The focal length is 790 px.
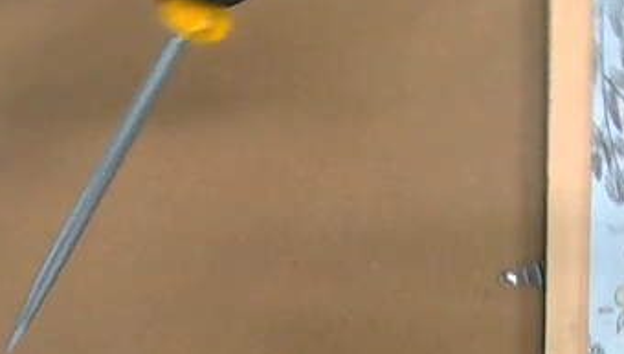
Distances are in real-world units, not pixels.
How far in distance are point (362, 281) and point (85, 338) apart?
0.14m

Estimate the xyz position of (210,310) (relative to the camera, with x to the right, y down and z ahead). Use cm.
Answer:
(-4.7, 6.1, 35.1)

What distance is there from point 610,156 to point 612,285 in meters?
0.05

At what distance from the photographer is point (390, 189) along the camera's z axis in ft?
1.08

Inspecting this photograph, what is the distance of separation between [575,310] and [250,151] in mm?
145

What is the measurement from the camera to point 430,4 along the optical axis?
327mm

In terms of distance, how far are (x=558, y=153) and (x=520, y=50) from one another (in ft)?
0.14

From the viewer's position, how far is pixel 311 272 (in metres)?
0.34

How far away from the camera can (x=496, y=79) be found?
1.054 ft

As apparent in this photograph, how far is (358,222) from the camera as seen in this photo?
1.091 ft

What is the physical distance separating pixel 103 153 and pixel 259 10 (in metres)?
0.10

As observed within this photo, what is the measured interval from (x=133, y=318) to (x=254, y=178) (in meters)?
0.09

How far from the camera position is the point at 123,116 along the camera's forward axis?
0.36 metres

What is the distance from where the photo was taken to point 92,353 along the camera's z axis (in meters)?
0.37

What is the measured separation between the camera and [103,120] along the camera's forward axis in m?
0.37

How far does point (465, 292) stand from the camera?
321 mm

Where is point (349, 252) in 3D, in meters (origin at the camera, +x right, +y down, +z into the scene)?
(0.015, 0.032, 0.333)

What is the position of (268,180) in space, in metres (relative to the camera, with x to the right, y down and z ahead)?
(-0.019, 0.002, 0.343)
